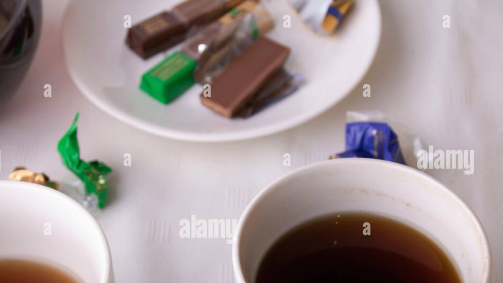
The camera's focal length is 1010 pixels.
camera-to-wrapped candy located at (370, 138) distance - 44.9 centimeters
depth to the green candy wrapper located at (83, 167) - 44.6 centimeters
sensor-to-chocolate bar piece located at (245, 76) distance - 48.0 centimeters
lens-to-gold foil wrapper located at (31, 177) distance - 44.1 centimeters
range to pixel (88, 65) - 49.0 centimeters
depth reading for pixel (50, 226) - 39.2 centimeters
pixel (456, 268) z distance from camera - 38.1 centimeters
